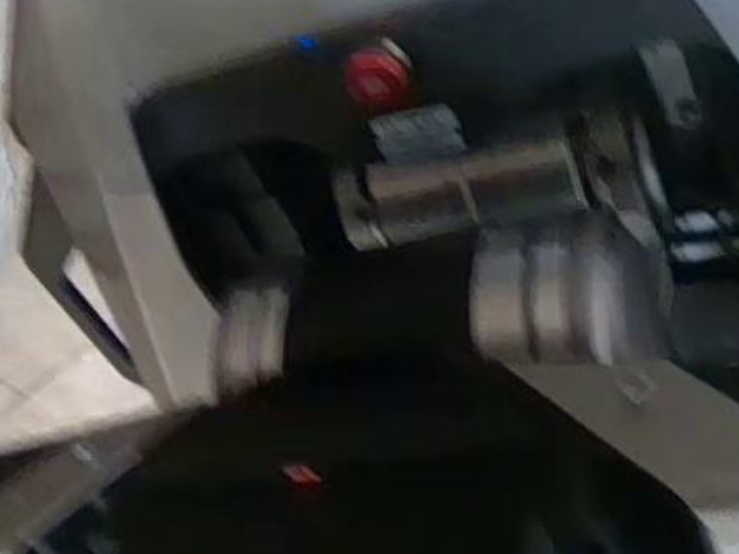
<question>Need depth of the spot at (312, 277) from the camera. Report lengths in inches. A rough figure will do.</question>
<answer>19</answer>
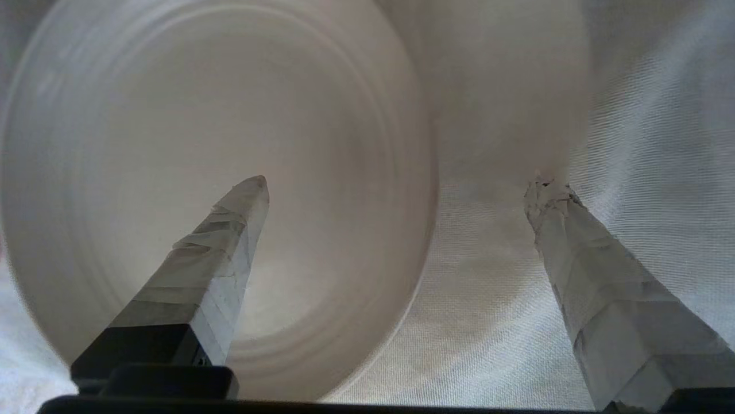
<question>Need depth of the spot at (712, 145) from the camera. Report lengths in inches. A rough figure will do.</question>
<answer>4</answer>
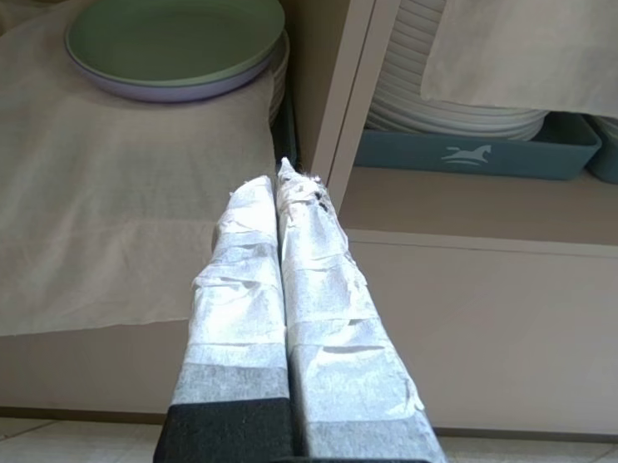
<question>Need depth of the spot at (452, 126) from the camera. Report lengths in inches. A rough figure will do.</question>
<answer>20</answer>
